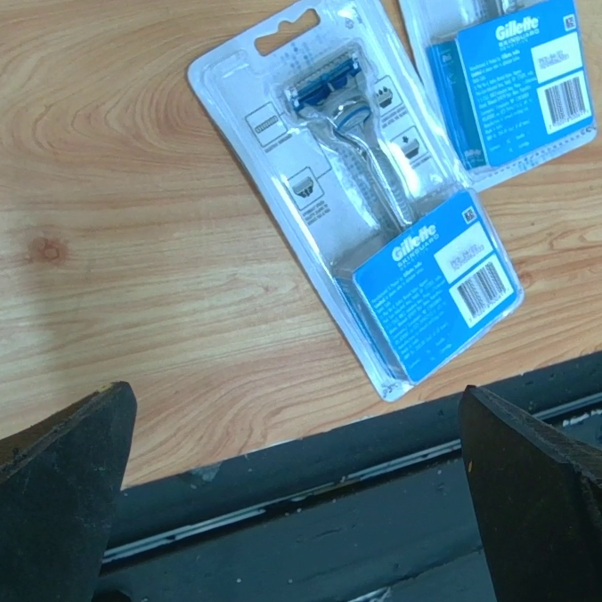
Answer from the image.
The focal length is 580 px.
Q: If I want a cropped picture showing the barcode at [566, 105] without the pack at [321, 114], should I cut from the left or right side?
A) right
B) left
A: B
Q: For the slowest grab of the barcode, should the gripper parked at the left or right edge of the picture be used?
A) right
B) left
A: B
